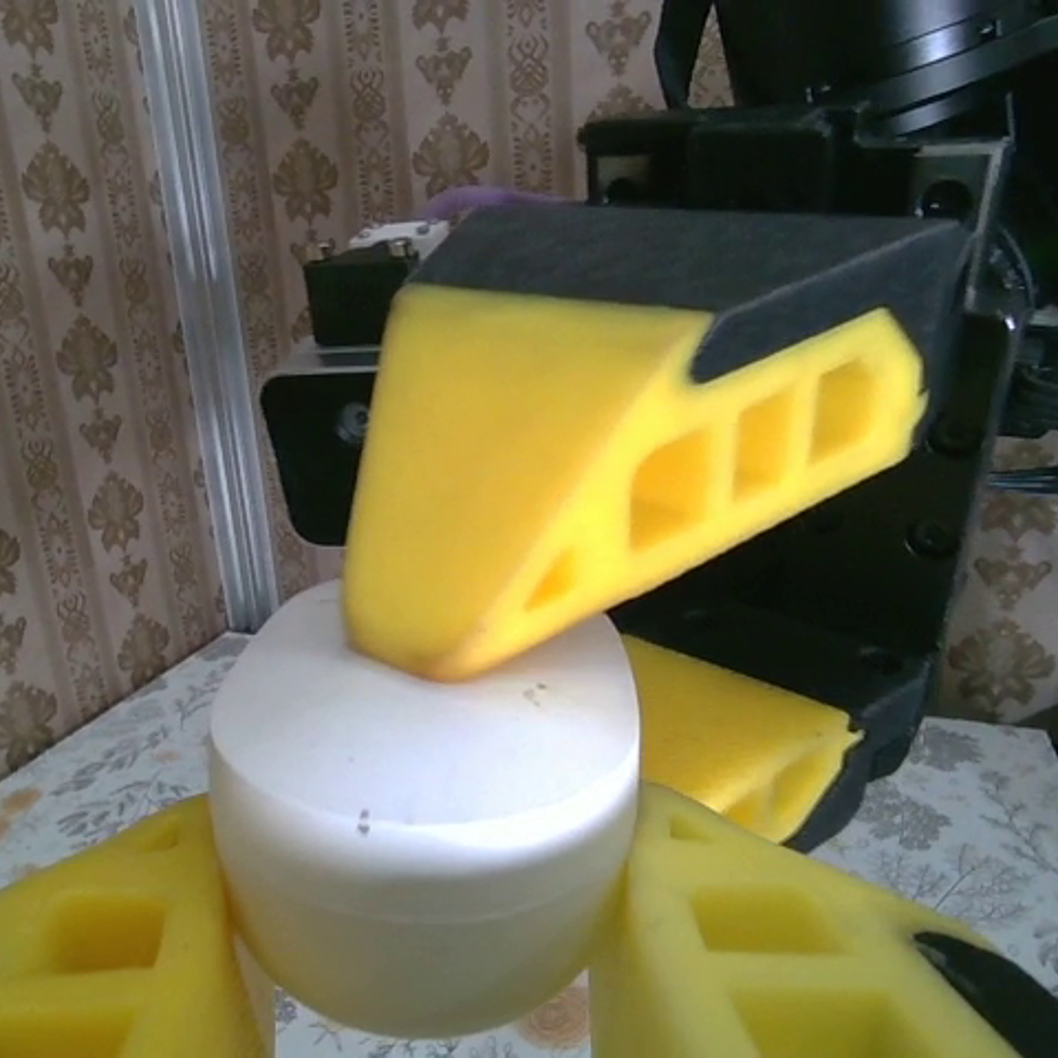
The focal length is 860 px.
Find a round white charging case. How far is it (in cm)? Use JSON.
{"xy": [424, 836], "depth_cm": 6.2}
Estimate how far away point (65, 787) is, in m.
0.632
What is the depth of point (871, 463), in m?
0.091
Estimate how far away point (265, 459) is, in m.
0.883
